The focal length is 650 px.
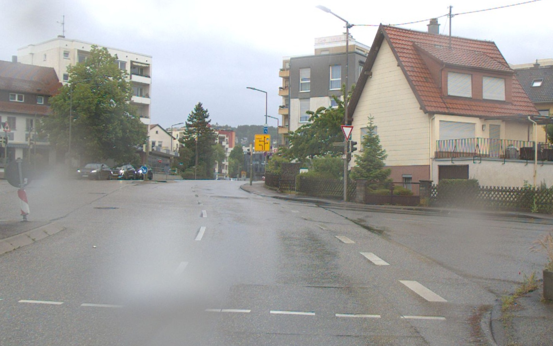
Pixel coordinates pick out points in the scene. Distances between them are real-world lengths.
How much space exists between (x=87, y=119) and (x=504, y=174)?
168ft

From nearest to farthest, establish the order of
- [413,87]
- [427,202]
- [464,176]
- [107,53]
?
[427,202] < [464,176] < [413,87] < [107,53]

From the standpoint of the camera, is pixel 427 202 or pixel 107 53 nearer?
pixel 427 202

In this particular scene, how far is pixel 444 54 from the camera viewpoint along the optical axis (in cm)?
3514

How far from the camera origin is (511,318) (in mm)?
6553

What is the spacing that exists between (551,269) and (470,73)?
28680 millimetres

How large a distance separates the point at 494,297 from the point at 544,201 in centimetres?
1857

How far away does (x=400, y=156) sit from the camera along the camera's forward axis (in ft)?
113

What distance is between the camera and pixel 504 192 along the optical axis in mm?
30276

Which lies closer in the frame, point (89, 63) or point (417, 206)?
point (417, 206)

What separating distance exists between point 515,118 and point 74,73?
53.1 m

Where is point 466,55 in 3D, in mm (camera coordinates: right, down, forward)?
(10552, -6206, 35937)

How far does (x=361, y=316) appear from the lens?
6.98 m

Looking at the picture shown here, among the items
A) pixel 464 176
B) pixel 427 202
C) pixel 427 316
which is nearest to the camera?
pixel 427 316

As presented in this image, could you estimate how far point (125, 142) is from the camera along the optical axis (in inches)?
3042

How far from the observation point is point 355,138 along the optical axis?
127 ft

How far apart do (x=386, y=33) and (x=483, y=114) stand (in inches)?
262

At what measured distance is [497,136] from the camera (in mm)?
34261

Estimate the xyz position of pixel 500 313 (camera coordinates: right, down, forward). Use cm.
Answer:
(247, 147, 710)

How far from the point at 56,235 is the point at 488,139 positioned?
2572cm

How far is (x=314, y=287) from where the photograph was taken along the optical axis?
852 centimetres

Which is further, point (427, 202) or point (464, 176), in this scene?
point (464, 176)

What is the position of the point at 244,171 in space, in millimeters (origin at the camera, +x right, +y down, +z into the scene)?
(-3018, -130, 62958)
